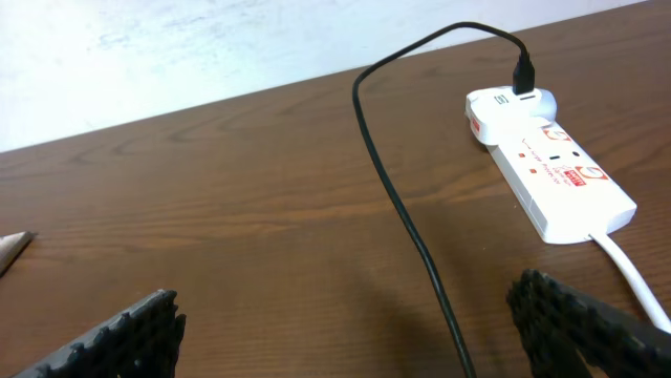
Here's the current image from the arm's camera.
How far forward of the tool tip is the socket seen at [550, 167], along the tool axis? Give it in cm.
19.0
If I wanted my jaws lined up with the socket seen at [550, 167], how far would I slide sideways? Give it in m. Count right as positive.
0.179
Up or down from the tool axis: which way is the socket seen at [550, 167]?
down
